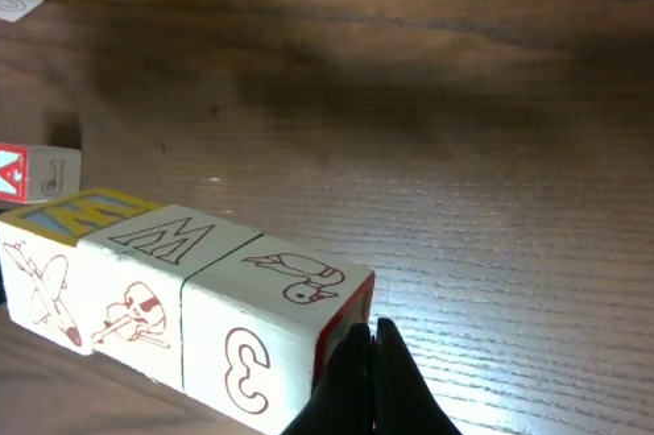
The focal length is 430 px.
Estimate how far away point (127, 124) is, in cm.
23.4
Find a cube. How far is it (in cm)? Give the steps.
Pixel: (274, 302)
Edges: (221, 410), (304, 246)
Apparent size = sqrt((304 - 221)**2 + (410 - 246)**2) = 184 px
True size ~ 3.8 cm
Distance = focal length * true size / apparent size = 430 * 3.8 / 184 = 8.9 cm
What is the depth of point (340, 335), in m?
0.08
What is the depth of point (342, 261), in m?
0.10
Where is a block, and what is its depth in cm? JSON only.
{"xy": [34, 170], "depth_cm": 22.3}
